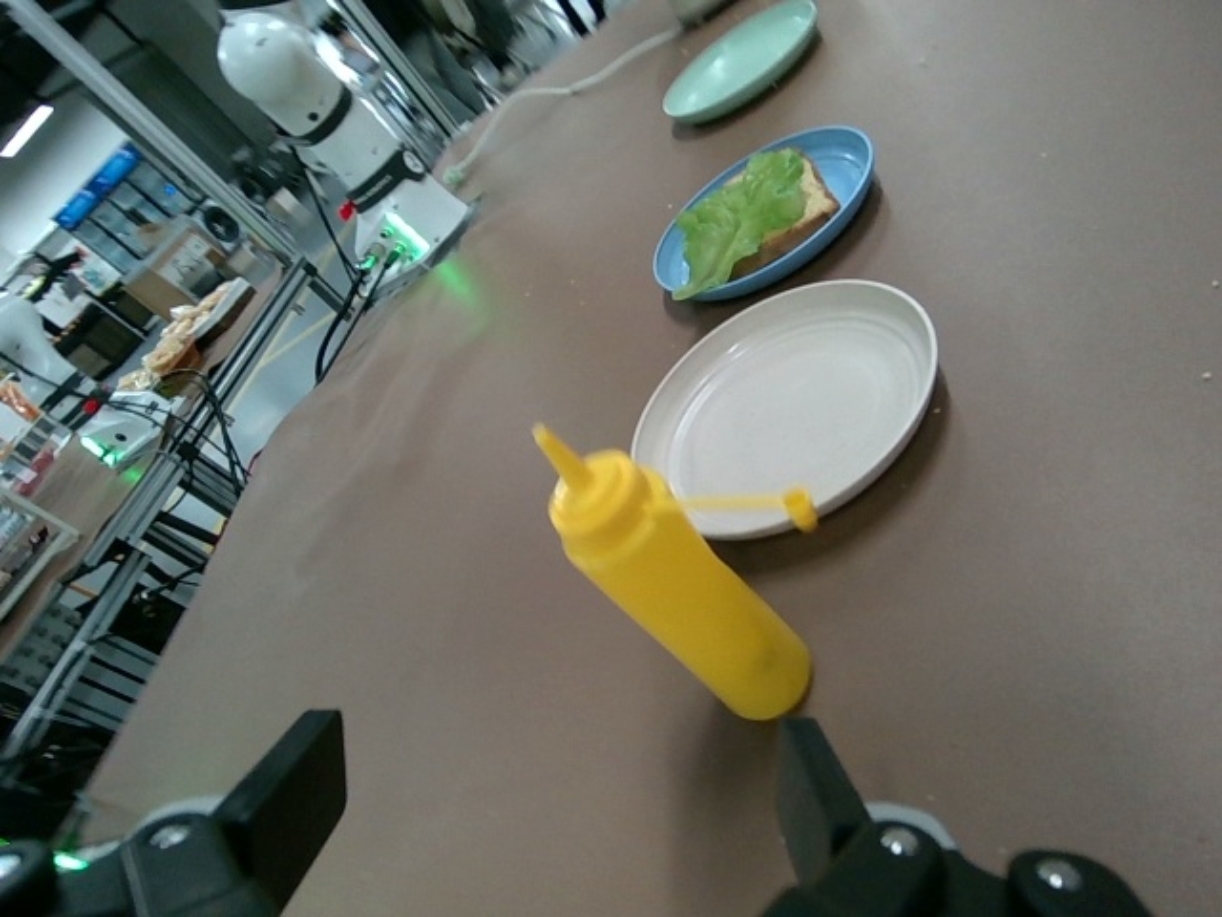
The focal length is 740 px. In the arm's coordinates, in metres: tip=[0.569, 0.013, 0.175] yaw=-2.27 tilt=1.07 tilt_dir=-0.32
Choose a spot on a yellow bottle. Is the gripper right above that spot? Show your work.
Yellow bottle: at (621, 524)
Going straight down, the gripper lands: below the picture
Offset right in the picture: about -0.007 m
Offset up in the picture: about 0.094 m
Picture right, in the arm's axes = (cos(yaw), sin(yaw)) = (cos(-2.27), sin(-2.27)) = (-0.644, -0.765)
Picture up, in the arm's axes = (-sin(yaw), cos(yaw)) = (0.765, -0.644)
Move = offset right * picture right + offset up * picture up = -0.007 * (-0.644, -0.765) + 0.094 * (0.765, -0.644) = (0.076, -0.055) m
New position = tip + move = (0.569, 0.013) + (0.076, -0.055) = (0.645, -0.042) m
Distance to move = sqrt(0.076^2 + (-0.055)^2) = 0.094 m
Lined up (within 0.02 m)? 0.094 >= 0.02, so no
